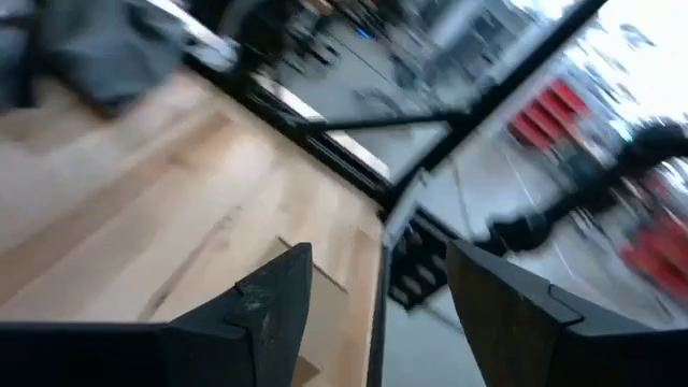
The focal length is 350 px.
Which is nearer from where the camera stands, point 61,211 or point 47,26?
point 61,211

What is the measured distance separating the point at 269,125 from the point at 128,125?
0.25 meters

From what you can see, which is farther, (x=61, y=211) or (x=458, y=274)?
(x=61, y=211)

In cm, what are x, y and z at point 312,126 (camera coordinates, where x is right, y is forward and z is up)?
(-6.4, 65.6, 13.2)

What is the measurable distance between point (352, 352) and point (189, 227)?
0.773ft

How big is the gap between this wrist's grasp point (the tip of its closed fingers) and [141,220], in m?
0.33

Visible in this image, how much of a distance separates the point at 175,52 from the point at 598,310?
0.66 m

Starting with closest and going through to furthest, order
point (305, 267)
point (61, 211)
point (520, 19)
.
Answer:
1. point (305, 267)
2. point (61, 211)
3. point (520, 19)

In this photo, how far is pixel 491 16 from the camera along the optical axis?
361.7 centimetres

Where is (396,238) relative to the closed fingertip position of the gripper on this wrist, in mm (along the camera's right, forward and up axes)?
(78, 509, -55)

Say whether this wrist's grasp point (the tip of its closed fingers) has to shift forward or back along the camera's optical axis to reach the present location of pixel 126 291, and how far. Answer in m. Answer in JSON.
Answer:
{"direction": "forward", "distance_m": 0.192}

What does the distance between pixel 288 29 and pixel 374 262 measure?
394 mm

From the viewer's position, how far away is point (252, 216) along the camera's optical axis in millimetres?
457

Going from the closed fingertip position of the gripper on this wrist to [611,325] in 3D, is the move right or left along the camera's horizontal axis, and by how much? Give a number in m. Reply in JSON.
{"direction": "right", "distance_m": 0.034}

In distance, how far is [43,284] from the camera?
0.27 m

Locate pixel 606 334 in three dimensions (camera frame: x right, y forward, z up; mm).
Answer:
(39, 51, -21)

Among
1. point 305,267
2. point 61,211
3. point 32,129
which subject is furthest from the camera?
point 32,129

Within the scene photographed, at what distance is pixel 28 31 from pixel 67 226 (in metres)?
0.22

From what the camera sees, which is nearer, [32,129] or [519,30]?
[32,129]

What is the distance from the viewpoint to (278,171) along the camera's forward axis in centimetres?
56.3

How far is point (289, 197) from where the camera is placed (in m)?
0.54

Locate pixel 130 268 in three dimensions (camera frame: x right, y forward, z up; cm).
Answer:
(-19.8, 31.7, -6.6)

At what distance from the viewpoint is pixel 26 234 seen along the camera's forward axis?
283mm

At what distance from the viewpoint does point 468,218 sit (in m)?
2.98

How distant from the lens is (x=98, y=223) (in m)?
0.33

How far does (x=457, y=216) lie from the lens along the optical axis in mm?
2878

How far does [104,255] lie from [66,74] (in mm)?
245
